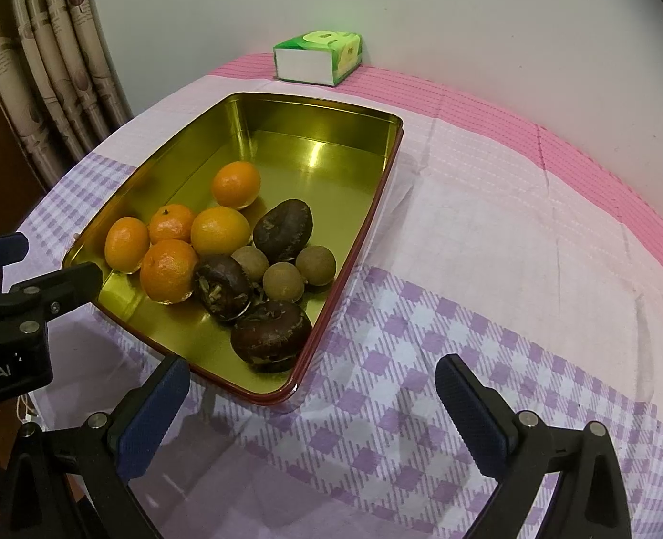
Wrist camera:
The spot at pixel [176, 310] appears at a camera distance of 17.1 cm.
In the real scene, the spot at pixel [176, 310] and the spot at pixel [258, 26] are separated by 56.5 cm, point to point.
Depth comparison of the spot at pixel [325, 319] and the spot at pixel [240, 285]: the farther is the spot at pixel [240, 285].
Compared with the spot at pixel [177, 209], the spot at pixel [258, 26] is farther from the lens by 23.8 cm.
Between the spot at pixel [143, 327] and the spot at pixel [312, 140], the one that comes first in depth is the spot at pixel [143, 327].
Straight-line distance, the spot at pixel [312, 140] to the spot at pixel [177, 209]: 15.2 cm.
